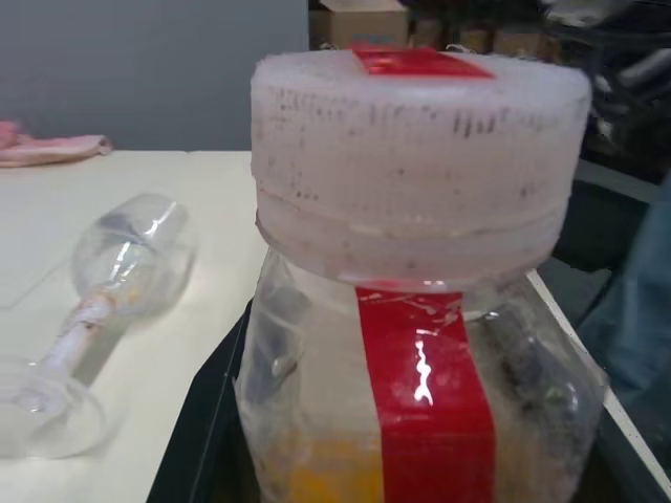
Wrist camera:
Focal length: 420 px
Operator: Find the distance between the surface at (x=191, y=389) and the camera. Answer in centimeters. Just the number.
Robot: 6.7
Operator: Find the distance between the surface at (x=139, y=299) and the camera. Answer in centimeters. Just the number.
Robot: 28.6
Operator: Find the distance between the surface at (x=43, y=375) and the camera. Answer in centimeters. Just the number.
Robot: 21.1
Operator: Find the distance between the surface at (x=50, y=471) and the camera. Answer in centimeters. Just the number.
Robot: 19.1
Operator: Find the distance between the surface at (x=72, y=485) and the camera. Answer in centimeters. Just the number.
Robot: 18.5
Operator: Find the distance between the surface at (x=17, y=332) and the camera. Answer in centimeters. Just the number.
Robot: 27.6
